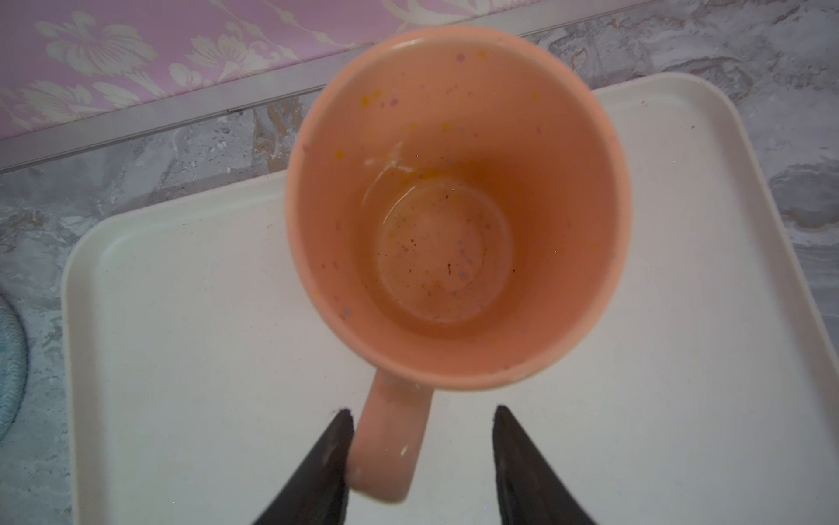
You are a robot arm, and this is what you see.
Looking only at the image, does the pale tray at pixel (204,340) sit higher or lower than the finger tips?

higher

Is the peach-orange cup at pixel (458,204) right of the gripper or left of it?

right

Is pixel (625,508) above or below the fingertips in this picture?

below

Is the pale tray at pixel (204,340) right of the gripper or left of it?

left

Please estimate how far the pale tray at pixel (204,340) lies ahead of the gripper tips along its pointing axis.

about 68 mm

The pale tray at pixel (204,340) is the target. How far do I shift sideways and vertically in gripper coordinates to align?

120 mm to the left / 27 mm down

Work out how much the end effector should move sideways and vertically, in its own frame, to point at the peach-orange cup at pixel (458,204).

21 mm to the right / 39 mm up

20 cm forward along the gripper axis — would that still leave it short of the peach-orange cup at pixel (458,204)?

no

